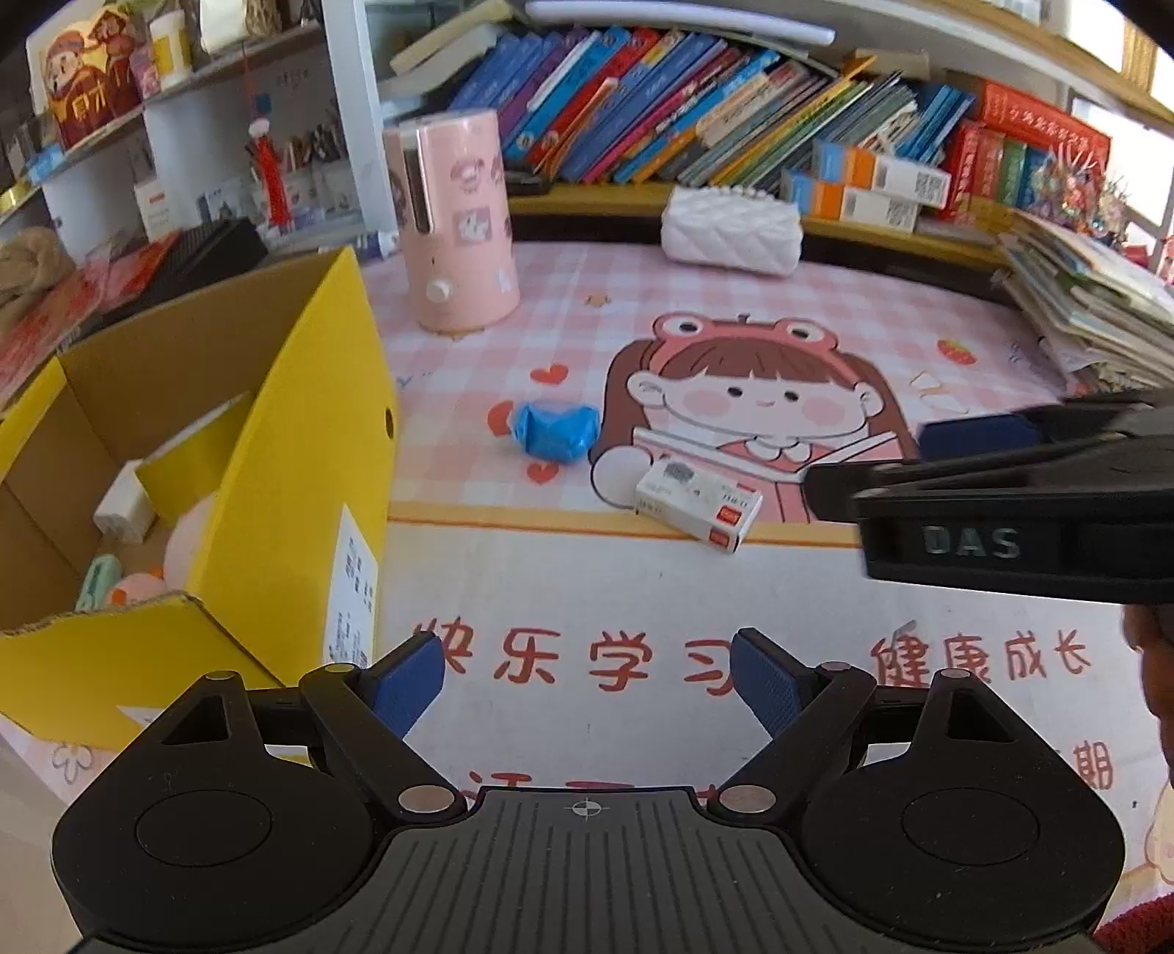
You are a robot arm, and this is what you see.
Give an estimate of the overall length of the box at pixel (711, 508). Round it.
Roughly 0.06 meters.

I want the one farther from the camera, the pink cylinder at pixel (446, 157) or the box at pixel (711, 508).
The pink cylinder.

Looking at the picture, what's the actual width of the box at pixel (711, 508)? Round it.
Roughly 0.03 meters.

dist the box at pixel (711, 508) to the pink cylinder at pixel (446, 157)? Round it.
Roughly 0.27 meters.

